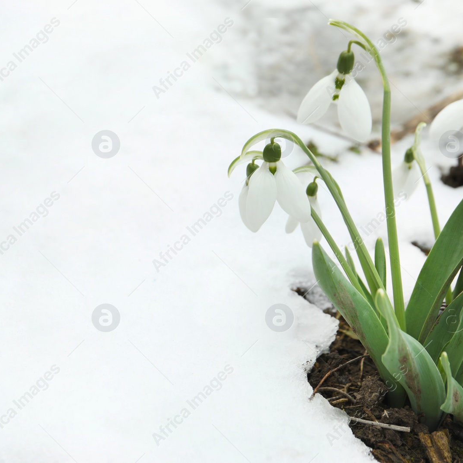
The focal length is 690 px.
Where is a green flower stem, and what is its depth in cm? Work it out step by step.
Location: (387, 178)
Endpoints: (362, 32), (403, 327)
Size in pixels = sqrt((403 - 362)^2 + (327 - 32)^2) = 298 px
Actual size ≈ 10.4 cm
Depth = focal length * actual size / size in pixels = 690 * 10.4 / 298 = 24.1 cm
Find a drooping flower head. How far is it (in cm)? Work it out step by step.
Location: (340, 96)
Endpoints: (328, 75), (359, 141)
Size in pixels = sqrt((359 - 328)^2 + (141 - 75)^2) = 73 px
Actual size ≈ 2.4 cm
Depth = focal length * actual size / size in pixels = 690 * 2.4 / 73 = 22.7 cm
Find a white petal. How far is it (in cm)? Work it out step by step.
Location: (260, 197)
Endpoints: (254, 232), (266, 162)
Size in pixels = sqrt((266 - 254)^2 + (232 - 162)^2) = 71 px
Actual size ≈ 2.3 cm
Depth = focal length * actual size / size in pixels = 690 * 2.3 / 71 = 22.4 cm
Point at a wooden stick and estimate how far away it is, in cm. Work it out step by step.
Location: (381, 425)
Endpoints: (350, 418), (410, 430)
Size in pixels = sqrt((410 - 350)^2 + (430 - 418)^2) = 61 px
Actual size ≈ 2.2 cm
Depth = focal length * actual size / size in pixels = 690 * 2.2 / 61 = 24.9 cm
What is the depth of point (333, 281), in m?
0.242
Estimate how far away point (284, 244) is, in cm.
34.2
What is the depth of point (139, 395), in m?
0.272
